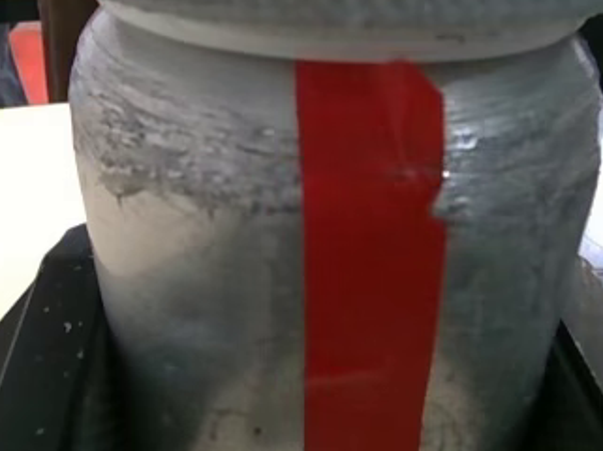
<question>What's the depth to the spot at (220, 102)?
Options: 6.8 in | 1.2 in | 2.2 in | 3.8 in</question>
<answer>2.2 in</answer>
<question>How far away from the viewer does the spot at (145, 357) sit?
Options: 1.3 in | 2.6 in</question>
<answer>2.6 in</answer>
<question>Check whether the distance from the camera to the spot at (581, 438) is below 5 in.
Options: No | Yes</question>
<answer>Yes</answer>
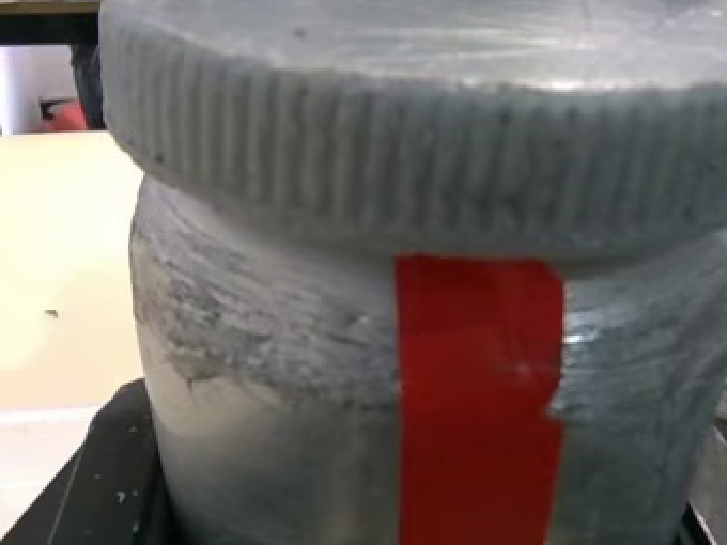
<question>What's the depth to the spot at (161, 496)?
Options: 0.3 in | 1.2 in | 0.6 in | 2.6 in</question>
<answer>2.6 in</answer>
<question>How far away from the viewer does the spot at (165, 424) sit?
Options: 1.5 in | 2.5 in | 0.9 in</question>
<answer>2.5 in</answer>
<question>Check whether the distance from the camera to the spot at (627, 447) is below 1 in.
Options: Yes | No</question>
<answer>No</answer>
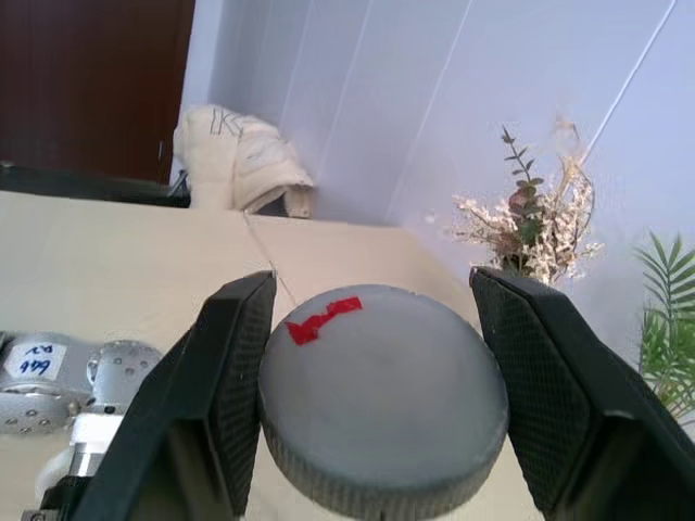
<question>What's the depth to the spot at (516, 415)?
Options: 3.1 in | 2.0 in | 1.3 in | 0.8 in</question>
<answer>3.1 in</answer>
<question>How far away from the viewer does the spot at (293, 419) sit?
Options: 5.3 in | 2.9 in</question>
<answer>2.9 in</answer>
<question>Check whether the distance from the camera to the spot at (419, 491) is below 1 in.
Options: No | Yes</question>
<answer>No</answer>
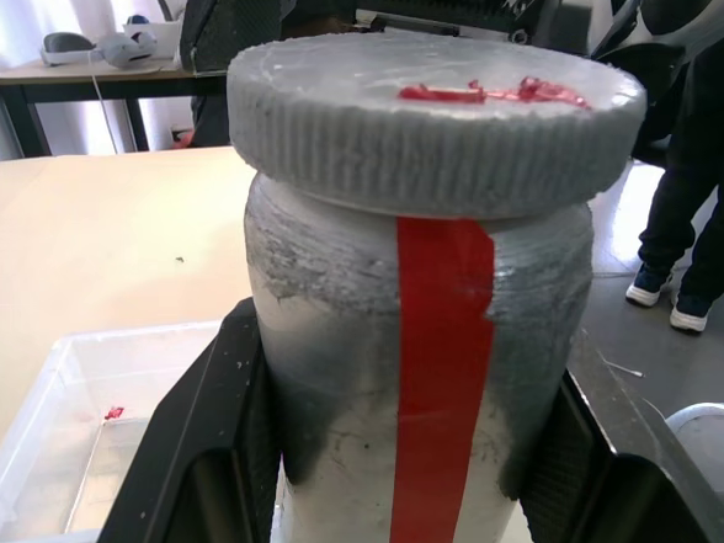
<question>What's the depth to the spot at (374, 217)?
Options: 2.1 in | 4.2 in | 1.0 in | 8.6 in</question>
<answer>2.1 in</answer>
<question>How far away from the viewer does the spot at (494, 32) sit?
Options: 5.5 in | 9.8 in | 3.1 in | 17.3 in</question>
<answer>5.5 in</answer>
<question>Check whether the distance from the camera to the spot at (234, 402) is below 4 in.
Options: No | Yes</question>
<answer>Yes</answer>
